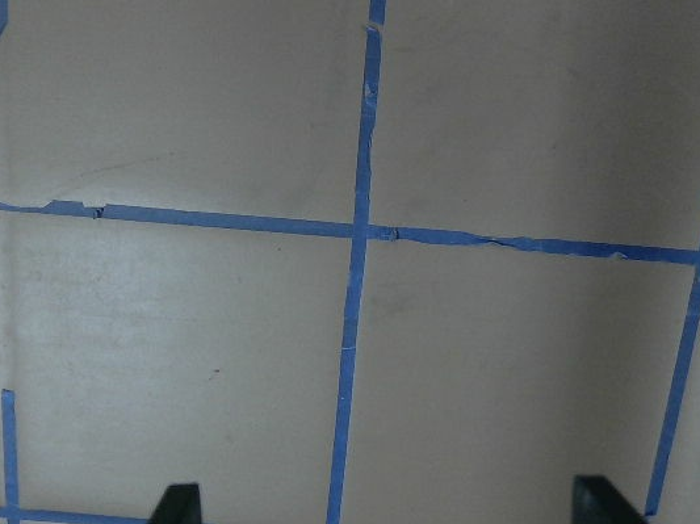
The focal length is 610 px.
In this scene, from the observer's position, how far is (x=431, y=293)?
42.8 centimetres

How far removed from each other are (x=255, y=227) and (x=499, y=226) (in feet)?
0.548

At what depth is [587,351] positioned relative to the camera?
437mm

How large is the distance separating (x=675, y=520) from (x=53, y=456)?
47.2 centimetres

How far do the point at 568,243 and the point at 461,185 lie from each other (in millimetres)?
84

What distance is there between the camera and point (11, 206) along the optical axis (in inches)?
16.38

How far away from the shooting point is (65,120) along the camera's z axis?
15.96 inches

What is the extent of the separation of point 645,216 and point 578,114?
0.084 meters

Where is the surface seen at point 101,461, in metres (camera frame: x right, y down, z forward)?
(-0.186, 0.150, 0.452)

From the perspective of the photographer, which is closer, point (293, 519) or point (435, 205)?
point (435, 205)

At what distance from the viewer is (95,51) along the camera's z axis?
39.7cm

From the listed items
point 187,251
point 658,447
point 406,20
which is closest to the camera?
point 406,20

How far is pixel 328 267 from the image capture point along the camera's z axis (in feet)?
1.394

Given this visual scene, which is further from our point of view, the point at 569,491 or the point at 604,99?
the point at 569,491

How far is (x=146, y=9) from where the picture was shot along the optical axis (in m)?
0.393

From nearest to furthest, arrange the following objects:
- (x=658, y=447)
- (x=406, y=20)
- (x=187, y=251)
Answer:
(x=406, y=20) < (x=187, y=251) < (x=658, y=447)

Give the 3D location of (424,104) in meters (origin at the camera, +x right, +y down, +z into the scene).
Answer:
(0.049, -0.104, 0.404)

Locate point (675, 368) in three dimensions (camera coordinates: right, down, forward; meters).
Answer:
(0.233, 0.076, 0.439)

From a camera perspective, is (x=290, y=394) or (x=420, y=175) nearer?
(x=420, y=175)

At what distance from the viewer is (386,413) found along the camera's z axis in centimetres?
44.5

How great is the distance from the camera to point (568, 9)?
0.394 metres

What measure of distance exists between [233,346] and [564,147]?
26.5 centimetres

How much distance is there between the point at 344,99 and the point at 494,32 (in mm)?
104
